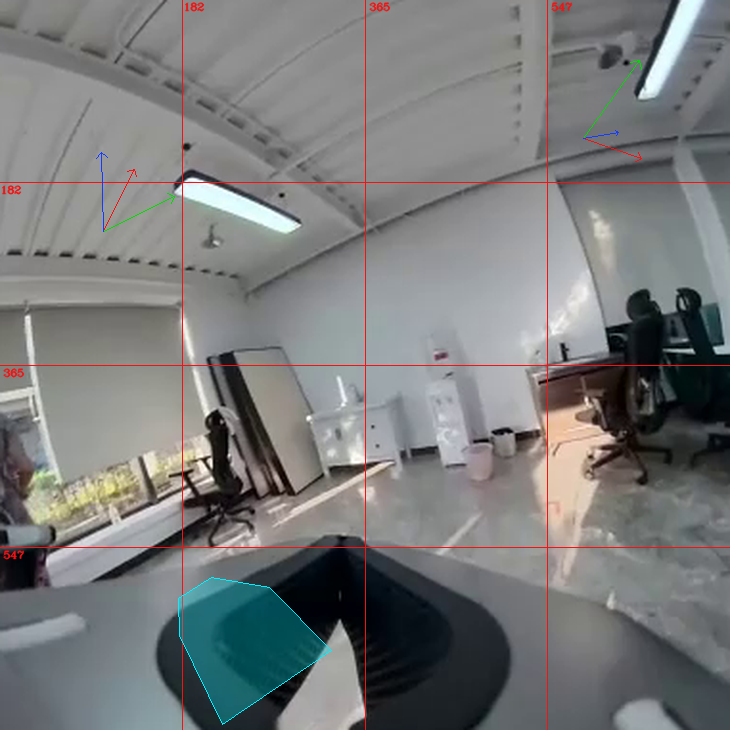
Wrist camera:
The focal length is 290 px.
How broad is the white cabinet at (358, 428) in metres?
0.68 meters
